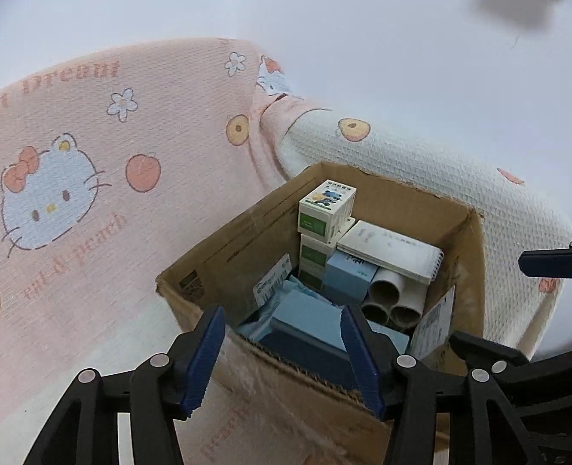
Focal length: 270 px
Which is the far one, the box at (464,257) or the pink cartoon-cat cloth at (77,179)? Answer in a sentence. Out of the box at (464,257) and the pink cartoon-cat cloth at (77,179), the one further from the camera is the pink cartoon-cat cloth.
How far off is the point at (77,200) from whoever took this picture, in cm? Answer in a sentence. The point at (77,200) sits 30.2 cm from the camera.
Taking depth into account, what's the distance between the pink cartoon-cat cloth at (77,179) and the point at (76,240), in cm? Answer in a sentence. distance from the pink cartoon-cat cloth at (77,179) to the point at (76,240) is roughly 9.1 cm
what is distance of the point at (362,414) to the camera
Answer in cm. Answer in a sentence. The camera is separated from the point at (362,414) by 11.4 cm.
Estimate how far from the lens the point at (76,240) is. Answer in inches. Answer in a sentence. The distance between the lens and the point at (76,240) is 12.0 in.
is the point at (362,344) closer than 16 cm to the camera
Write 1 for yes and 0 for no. 1
